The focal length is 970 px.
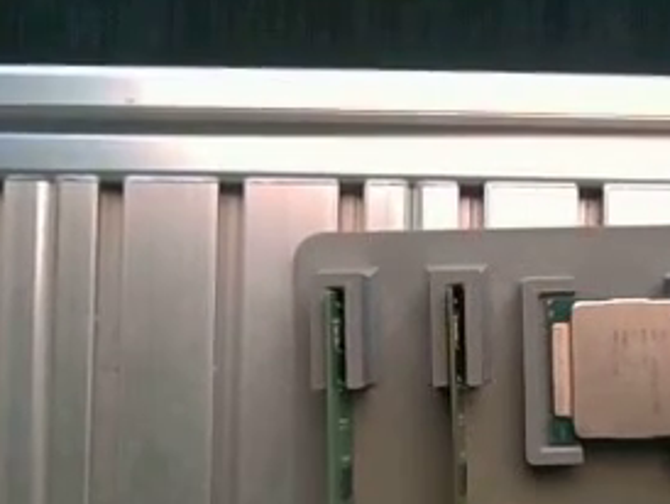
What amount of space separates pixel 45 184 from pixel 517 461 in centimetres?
18.0

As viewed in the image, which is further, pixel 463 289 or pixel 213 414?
pixel 213 414

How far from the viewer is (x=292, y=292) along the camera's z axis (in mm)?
323

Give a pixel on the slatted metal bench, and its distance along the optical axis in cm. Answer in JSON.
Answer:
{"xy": [84, 431], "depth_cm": 33.0}

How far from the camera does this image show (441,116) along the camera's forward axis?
324mm

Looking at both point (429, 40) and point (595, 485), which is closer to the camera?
point (595, 485)

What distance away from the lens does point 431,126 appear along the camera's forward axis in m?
0.326

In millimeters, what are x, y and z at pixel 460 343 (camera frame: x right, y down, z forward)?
(38, 28, 289)

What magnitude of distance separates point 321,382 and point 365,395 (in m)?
0.027

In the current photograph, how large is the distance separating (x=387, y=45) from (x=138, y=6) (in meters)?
0.302

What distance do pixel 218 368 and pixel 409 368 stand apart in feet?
0.209

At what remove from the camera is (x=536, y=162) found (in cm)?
31.9

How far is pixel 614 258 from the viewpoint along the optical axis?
306mm

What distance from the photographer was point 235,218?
0.332 meters

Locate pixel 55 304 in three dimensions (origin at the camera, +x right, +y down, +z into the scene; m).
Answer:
(-0.091, 0.018, 0.335)

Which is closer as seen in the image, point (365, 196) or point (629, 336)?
point (629, 336)

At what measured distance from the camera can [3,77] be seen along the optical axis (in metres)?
0.343

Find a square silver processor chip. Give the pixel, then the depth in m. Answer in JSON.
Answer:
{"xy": [624, 368], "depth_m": 0.287}

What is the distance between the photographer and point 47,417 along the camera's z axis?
332 millimetres
